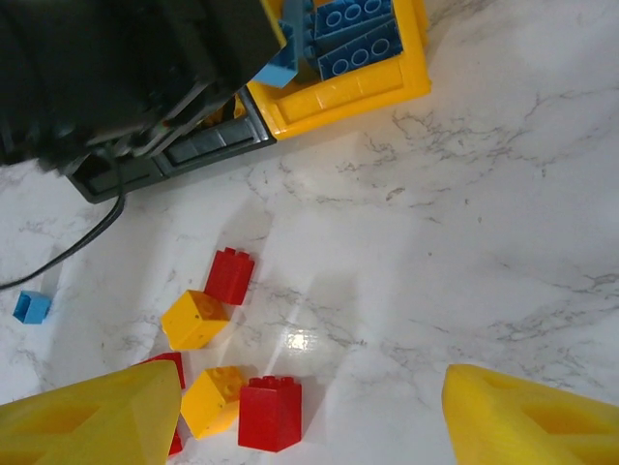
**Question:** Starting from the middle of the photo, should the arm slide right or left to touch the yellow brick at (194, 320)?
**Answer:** Left

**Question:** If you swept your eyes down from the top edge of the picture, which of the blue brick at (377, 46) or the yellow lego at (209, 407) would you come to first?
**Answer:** The blue brick

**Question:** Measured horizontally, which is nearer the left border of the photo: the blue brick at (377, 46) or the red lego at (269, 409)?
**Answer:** The red lego

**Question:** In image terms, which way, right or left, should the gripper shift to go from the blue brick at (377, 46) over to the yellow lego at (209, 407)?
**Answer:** Left

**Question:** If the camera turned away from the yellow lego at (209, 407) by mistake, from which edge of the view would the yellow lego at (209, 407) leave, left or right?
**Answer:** Left

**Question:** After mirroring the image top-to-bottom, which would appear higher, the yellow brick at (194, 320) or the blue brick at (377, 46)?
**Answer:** The yellow brick

